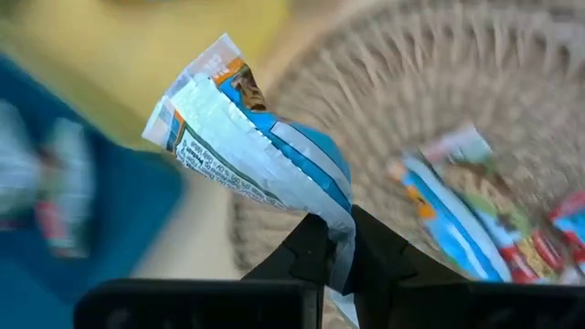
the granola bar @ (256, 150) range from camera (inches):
3.9
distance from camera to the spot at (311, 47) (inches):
10.6
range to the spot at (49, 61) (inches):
11.5
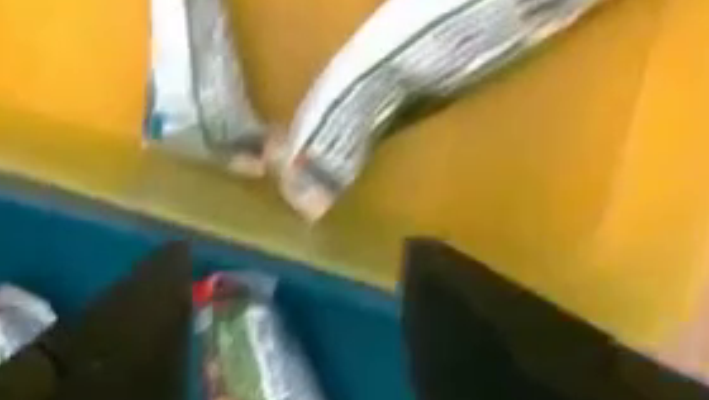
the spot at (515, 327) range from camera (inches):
3.2
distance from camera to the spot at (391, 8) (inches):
8.7
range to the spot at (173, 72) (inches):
8.9
